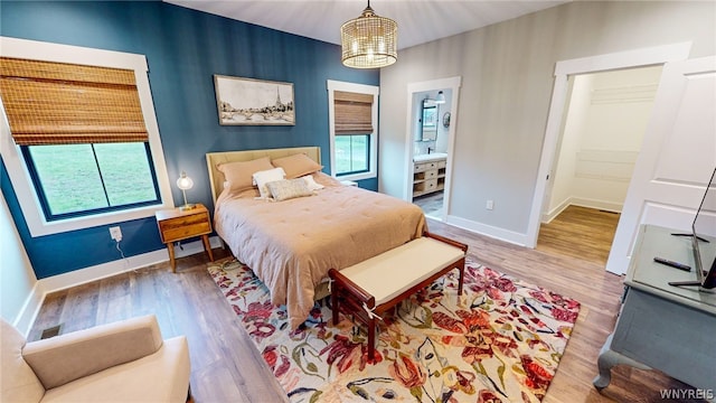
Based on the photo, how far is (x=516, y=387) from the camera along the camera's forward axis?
1530 millimetres

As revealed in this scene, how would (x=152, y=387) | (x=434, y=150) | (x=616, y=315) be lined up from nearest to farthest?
(x=152, y=387) → (x=616, y=315) → (x=434, y=150)

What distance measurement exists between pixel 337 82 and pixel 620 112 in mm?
4772

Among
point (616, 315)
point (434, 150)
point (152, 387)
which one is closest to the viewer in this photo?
point (152, 387)

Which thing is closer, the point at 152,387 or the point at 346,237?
the point at 152,387

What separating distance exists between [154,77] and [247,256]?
2093mm

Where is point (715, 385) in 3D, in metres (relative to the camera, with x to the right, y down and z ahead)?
(1.57, 0.81, 1.15)

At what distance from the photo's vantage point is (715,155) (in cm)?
207

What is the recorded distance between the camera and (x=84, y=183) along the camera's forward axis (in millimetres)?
2582

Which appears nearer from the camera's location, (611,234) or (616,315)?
(616,315)

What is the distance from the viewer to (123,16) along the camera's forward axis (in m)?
2.44

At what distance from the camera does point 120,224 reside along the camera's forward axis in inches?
106

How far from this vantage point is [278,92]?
350 centimetres

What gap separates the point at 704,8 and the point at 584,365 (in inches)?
112

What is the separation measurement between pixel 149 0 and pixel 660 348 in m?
4.56

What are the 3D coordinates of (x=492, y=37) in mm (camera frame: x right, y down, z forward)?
(1638, -1991, 3186)

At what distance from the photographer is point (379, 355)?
68.5 inches

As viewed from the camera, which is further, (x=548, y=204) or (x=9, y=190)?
(x=548, y=204)

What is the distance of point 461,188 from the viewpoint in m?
3.89

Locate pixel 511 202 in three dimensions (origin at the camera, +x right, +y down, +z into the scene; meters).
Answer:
(1.99, 0.01, 3.39)

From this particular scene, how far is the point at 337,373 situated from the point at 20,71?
3.35 meters

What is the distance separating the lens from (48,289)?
2428mm

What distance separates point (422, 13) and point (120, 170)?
3.64 m
